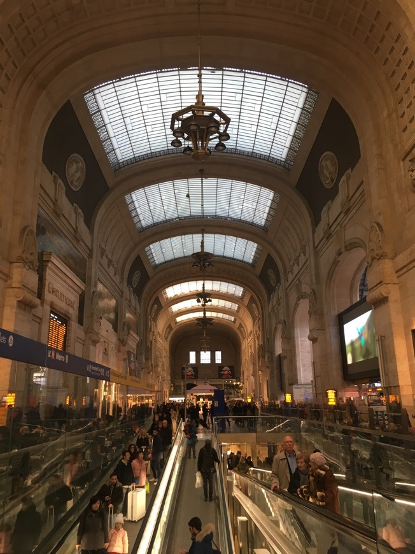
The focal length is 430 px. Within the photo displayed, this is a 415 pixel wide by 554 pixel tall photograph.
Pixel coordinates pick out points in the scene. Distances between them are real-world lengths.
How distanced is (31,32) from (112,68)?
9.94 ft

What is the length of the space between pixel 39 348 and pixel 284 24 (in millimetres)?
11438

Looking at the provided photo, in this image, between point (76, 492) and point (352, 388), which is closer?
point (76, 492)

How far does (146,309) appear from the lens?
33.8m

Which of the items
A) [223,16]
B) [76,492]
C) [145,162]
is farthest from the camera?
[145,162]

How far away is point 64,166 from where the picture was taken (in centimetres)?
1552

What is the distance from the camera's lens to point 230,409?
30266mm

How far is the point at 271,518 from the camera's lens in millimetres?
3986

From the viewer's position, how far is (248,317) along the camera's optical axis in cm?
4412

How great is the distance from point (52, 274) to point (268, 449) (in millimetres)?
8813

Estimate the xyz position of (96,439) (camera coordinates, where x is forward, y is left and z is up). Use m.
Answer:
(8.18, 2.11, -3.07)

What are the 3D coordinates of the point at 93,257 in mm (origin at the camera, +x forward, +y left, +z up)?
(18891, 4974, 850)

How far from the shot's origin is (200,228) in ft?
92.3

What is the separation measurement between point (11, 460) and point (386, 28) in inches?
480

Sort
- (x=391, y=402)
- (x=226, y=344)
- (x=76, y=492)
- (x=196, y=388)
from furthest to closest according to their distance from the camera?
(x=226, y=344) > (x=196, y=388) > (x=391, y=402) > (x=76, y=492)

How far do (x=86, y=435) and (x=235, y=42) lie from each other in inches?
480

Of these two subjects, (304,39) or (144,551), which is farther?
(304,39)

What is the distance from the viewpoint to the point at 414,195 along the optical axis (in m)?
10.5

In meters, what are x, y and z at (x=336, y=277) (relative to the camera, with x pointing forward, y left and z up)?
(17.52, -5.23, -0.01)

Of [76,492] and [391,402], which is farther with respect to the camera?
[391,402]

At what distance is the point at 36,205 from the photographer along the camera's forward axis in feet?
40.5

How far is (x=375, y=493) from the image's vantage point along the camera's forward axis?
261 cm

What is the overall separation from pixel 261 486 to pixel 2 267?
8354 mm
